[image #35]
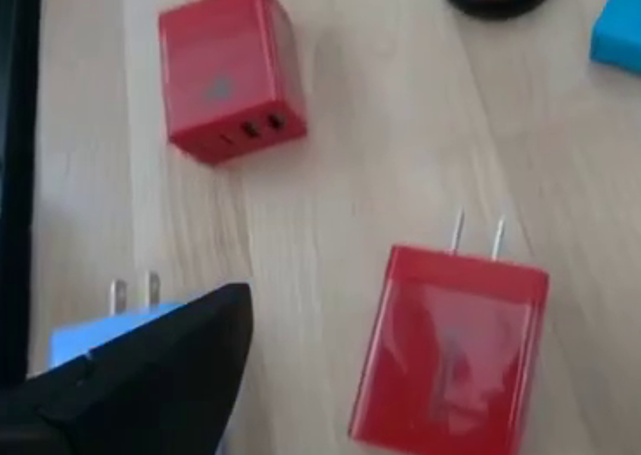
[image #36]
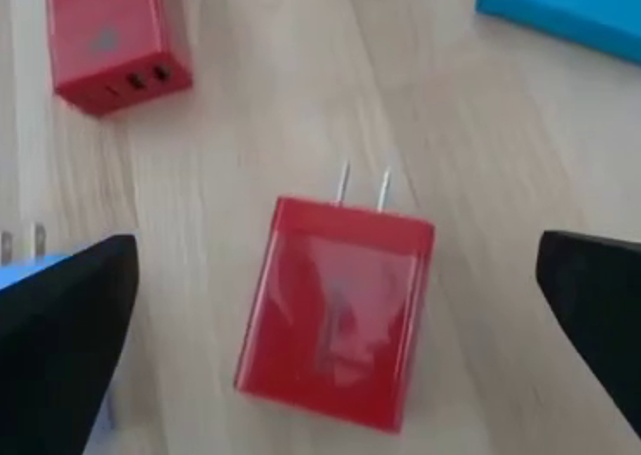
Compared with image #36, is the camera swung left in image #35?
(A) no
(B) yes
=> (B)
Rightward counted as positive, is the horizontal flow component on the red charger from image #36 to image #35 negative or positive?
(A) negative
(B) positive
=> (B)
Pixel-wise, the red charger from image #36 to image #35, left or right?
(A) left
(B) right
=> (B)
